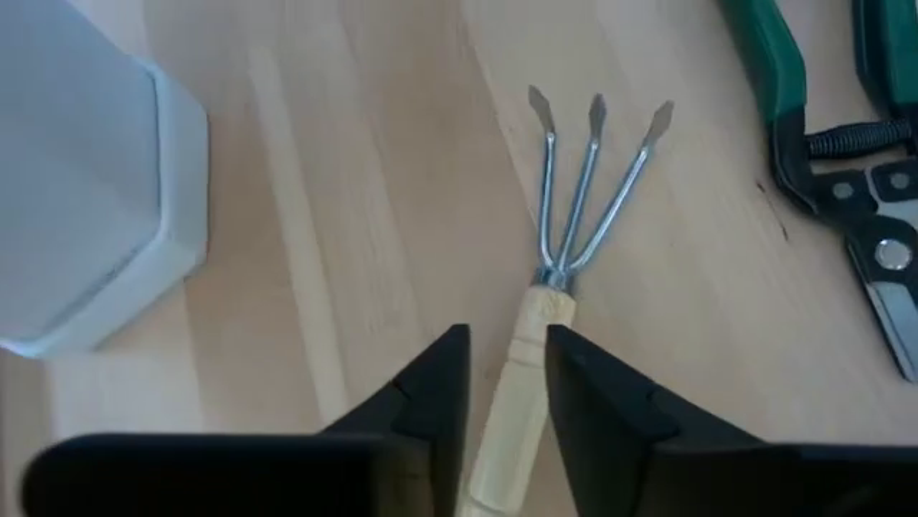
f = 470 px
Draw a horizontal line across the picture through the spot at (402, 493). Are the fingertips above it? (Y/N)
Y.
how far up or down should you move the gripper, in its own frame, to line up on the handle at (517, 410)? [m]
It's 0.035 m down.
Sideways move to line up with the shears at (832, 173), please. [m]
0.101 m right, roughly.
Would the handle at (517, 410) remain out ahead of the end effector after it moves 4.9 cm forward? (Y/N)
N
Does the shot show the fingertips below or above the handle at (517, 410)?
The fingertips appear above the handle at (517, 410) in the shot.
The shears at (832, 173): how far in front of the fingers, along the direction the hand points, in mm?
Roughly 43 mm ahead of the tips.
